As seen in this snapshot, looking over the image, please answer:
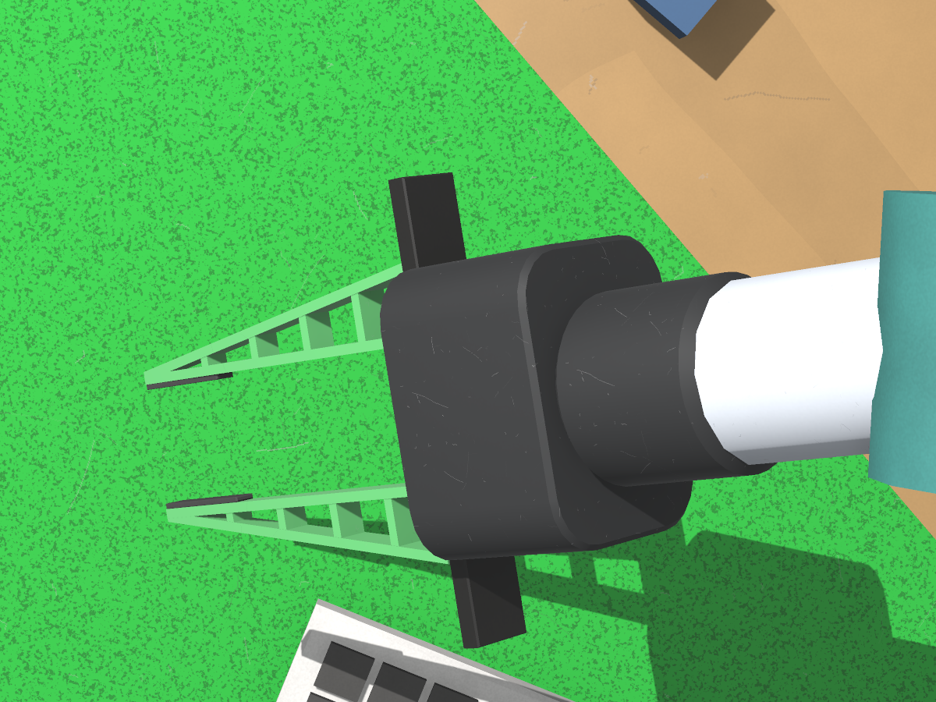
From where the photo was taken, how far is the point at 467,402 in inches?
24.32

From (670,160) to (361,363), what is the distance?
0.126 m

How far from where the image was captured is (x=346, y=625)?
2.774ft

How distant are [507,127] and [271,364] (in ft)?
0.590

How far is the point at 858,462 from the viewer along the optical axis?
85.4cm

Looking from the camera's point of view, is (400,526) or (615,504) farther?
(400,526)

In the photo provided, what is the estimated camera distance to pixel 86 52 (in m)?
0.843

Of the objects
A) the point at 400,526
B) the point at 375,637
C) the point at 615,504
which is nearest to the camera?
the point at 615,504

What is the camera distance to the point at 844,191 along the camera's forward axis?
0.846m

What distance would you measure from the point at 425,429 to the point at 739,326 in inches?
3.80

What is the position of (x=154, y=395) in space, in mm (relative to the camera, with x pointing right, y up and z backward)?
(-108, -15, -853)

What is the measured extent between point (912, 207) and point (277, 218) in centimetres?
35.6

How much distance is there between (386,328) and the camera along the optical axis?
0.634 meters

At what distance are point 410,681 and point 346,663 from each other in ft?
0.074

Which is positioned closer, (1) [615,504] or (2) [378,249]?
(1) [615,504]

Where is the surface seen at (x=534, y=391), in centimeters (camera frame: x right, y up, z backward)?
(1.6, -1.0, -60.3)

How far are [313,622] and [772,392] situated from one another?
0.318 m

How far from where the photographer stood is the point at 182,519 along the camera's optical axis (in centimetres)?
73.4

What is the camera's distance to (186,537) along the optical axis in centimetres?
85.7

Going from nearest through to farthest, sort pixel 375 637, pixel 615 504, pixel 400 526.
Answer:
1. pixel 615 504
2. pixel 400 526
3. pixel 375 637

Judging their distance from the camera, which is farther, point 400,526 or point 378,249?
point 378,249

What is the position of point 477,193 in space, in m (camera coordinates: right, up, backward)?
(0.003, 0.054, -0.847)

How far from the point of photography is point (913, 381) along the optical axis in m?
0.531
